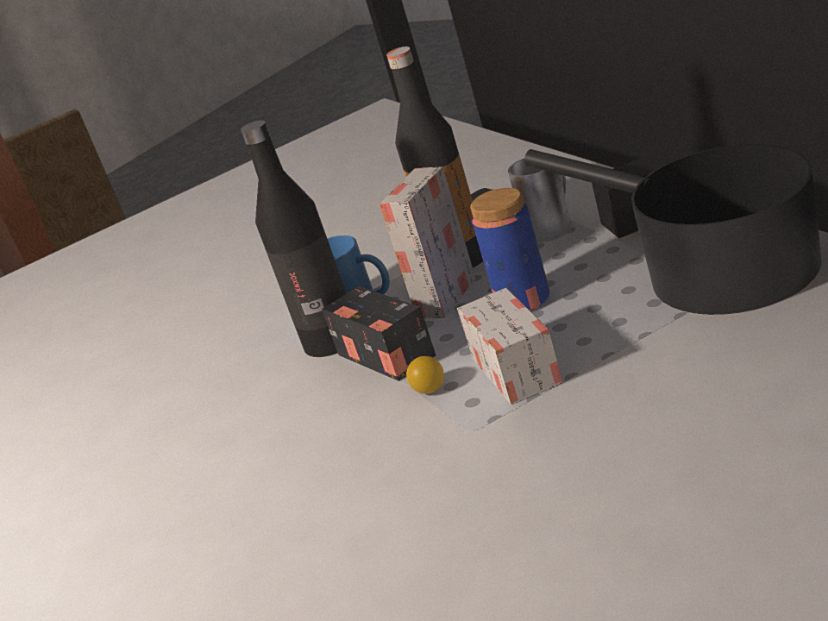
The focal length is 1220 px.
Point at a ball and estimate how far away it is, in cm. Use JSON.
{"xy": [425, 374], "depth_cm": 135.7}
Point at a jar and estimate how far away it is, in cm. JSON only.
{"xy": [510, 246], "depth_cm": 143.3}
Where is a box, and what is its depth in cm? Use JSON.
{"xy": [510, 345], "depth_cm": 128.6}
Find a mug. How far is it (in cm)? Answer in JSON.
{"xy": [542, 199], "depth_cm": 160.4}
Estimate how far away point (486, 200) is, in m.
1.446
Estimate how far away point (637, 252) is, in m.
1.535
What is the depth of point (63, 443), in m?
1.526
